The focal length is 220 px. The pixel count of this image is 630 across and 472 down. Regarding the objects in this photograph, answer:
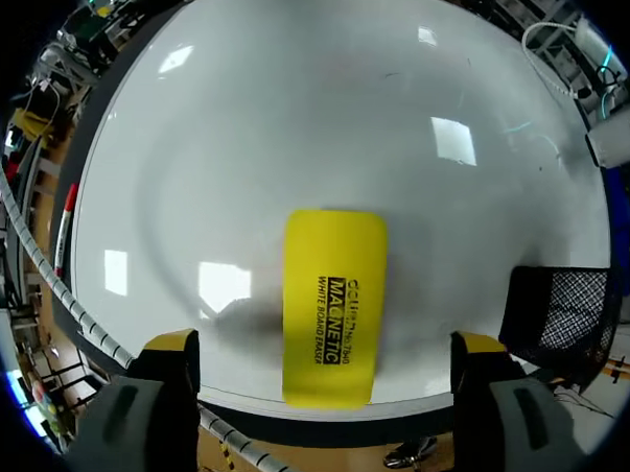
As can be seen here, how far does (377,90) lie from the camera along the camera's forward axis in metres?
0.139

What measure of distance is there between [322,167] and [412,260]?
8.1cm

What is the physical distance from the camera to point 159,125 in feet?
0.468

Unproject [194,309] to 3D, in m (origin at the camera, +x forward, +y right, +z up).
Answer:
(0.128, -0.082, -0.049)

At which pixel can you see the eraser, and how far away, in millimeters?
(335, 303), 96 millimeters

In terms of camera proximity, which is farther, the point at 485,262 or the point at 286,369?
the point at 485,262

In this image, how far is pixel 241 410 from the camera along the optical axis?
0.397 ft

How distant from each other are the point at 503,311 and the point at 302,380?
0.524 ft

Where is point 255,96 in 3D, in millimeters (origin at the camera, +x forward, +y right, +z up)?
(141, -47, 107)

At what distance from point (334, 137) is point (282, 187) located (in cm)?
4.8

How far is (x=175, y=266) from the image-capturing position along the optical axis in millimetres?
131

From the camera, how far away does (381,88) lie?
0.457 ft

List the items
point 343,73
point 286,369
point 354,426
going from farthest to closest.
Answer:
point 343,73
point 354,426
point 286,369

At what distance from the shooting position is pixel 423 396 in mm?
118

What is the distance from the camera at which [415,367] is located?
0.395 feet

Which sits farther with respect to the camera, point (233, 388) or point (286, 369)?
point (233, 388)

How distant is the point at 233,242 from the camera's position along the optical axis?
0.429 feet

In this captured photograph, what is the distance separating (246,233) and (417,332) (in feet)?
0.416
